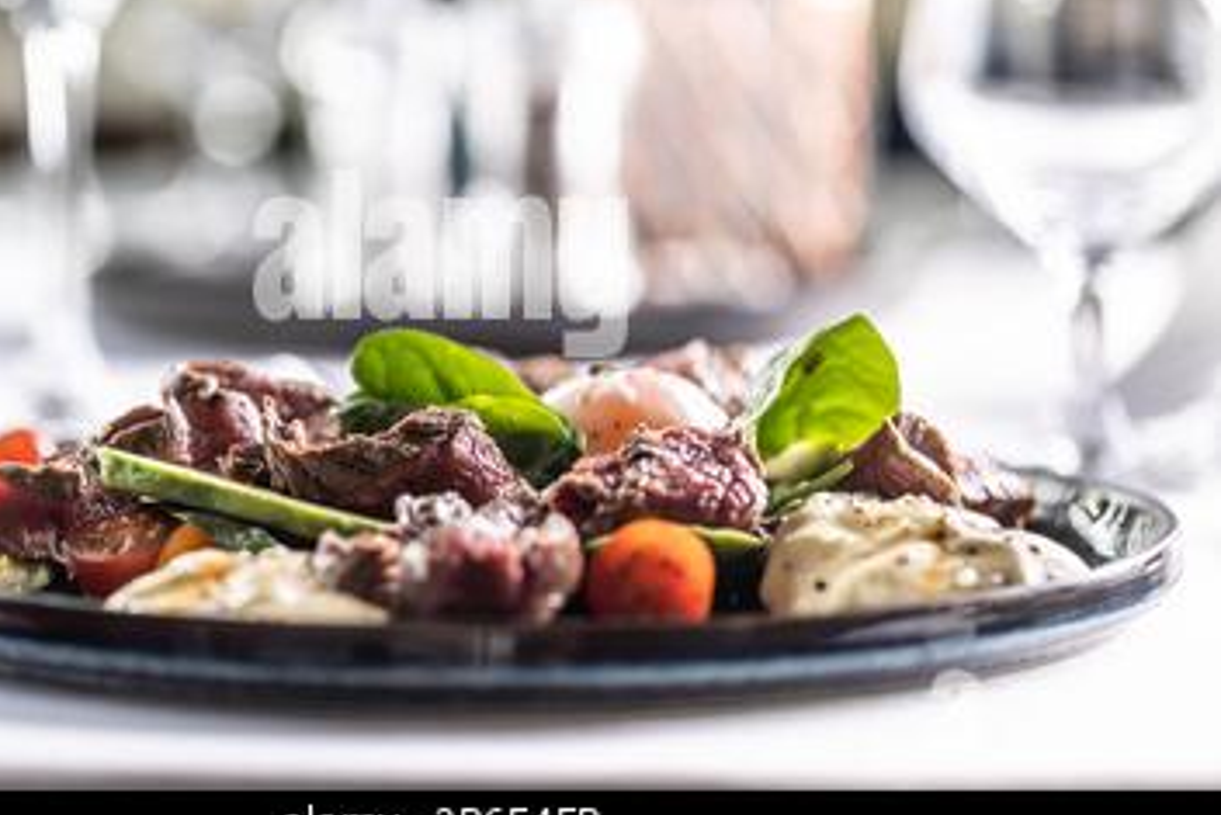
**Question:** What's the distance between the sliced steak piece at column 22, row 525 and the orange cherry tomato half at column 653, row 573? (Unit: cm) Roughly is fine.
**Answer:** roughly 13 cm

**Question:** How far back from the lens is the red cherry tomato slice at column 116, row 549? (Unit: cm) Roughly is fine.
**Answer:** roughly 93 cm

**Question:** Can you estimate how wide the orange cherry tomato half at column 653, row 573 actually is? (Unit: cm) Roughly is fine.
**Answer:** roughly 2 cm

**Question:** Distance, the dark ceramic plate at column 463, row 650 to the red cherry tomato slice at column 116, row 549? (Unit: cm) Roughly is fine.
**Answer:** roughly 11 cm

